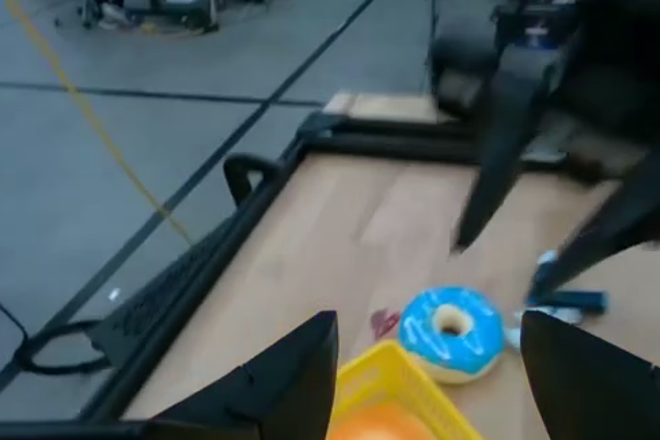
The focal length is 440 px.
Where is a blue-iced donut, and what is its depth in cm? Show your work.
Location: (452, 333)
Edge pixels: (417, 296), (489, 368)
Apparent span = sqrt((489 - 417)^2 + (368 - 296)^2) = 102 px
Real span: about 8.1 cm
Distance = focal length * real span / apparent span = 440 * 8.1 / 102 = 34.9 cm
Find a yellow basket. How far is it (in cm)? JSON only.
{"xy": [382, 378], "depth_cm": 30.9}
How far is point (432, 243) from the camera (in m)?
0.45
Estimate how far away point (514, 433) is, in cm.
30.8
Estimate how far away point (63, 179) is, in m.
2.25
